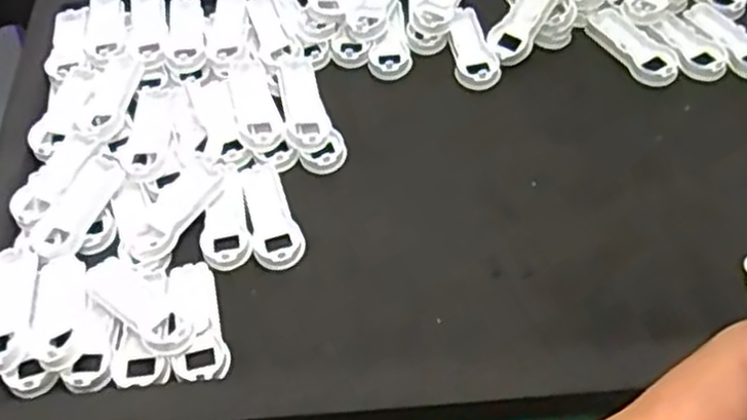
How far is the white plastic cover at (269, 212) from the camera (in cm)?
37.4
